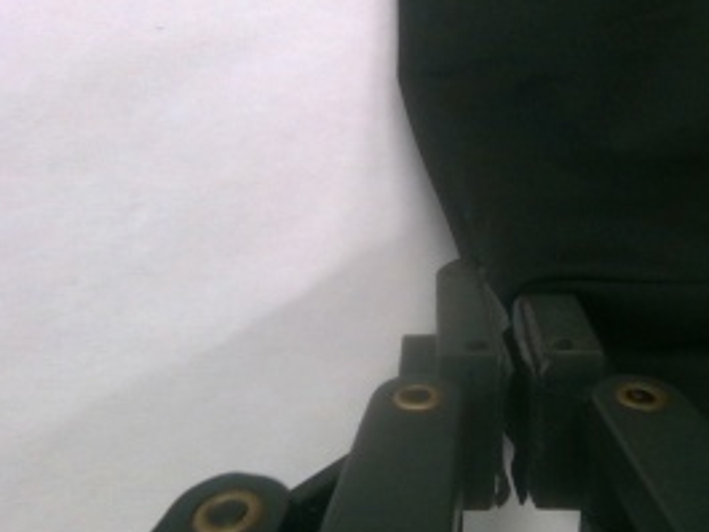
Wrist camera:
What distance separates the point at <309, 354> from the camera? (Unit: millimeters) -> 112 millimeters
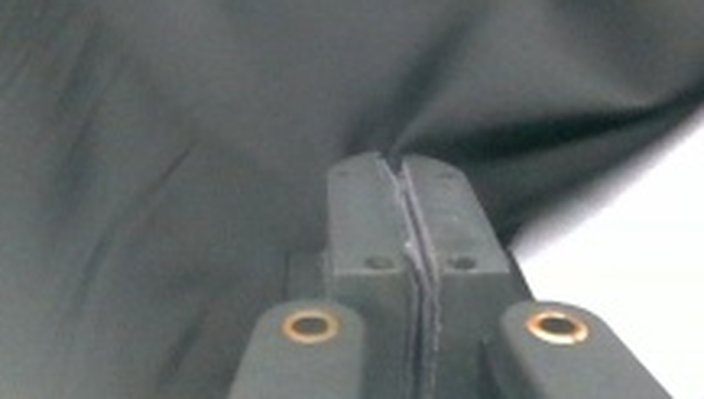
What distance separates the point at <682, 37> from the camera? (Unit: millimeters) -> 131 millimeters
